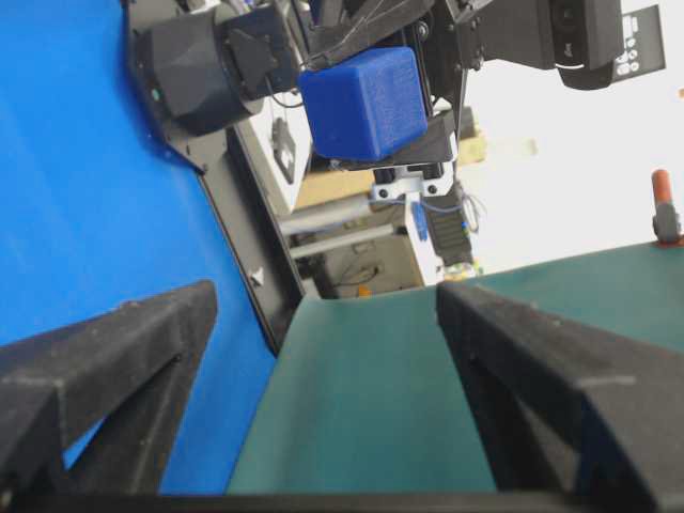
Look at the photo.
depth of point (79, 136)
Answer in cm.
It's about 59.7 centimetres away.

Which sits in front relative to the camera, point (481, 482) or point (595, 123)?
Point (481, 482).

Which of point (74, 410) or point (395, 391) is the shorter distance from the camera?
It looks like point (74, 410) is nearer.

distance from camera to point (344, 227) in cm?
It's roughly 298.6 centimetres from the lens.

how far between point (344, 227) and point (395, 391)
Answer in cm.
Somewhere around 220.9 centimetres.

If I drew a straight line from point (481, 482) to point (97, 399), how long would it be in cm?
The distance is about 61.5 centimetres.

